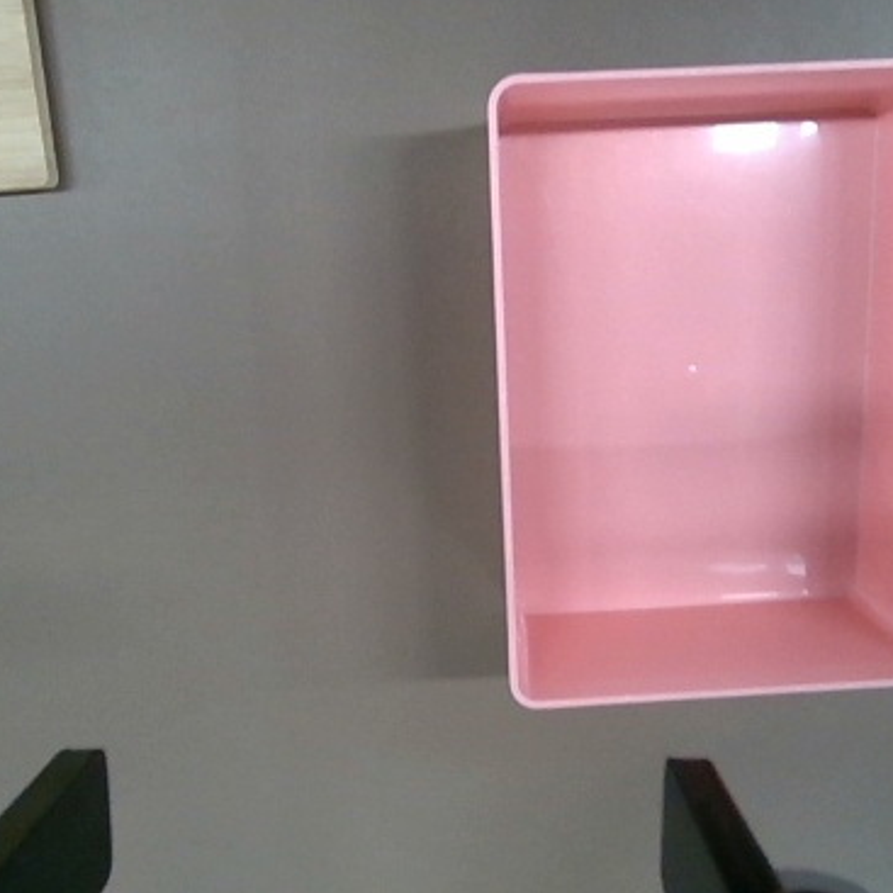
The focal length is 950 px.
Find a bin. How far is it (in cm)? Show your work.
Pixel: (743, 684)
Endpoints: (740, 68), (763, 691)
Apparent size = sqrt((763 - 740)^2 + (691 - 68)^2) = 623 px
True size: about 32.1 cm
Distance from the camera = focal length * true size / apparent size = 950 * 32.1 / 623 = 48.9 cm
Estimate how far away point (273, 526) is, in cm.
57.9
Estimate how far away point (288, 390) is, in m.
0.562
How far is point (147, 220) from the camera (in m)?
0.539
